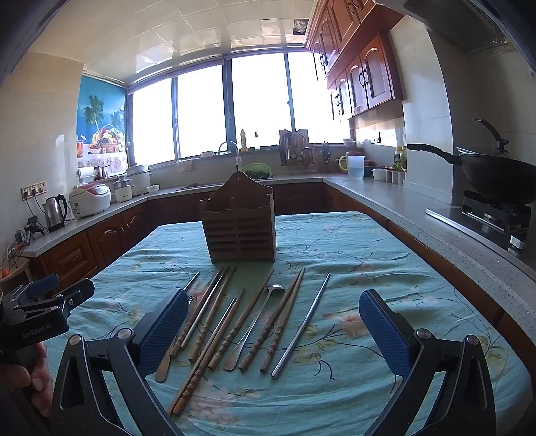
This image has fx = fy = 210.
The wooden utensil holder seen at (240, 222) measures 141 mm across.
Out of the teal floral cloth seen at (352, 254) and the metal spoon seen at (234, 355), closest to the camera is the metal spoon.
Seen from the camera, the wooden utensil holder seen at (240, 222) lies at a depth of 380 mm.
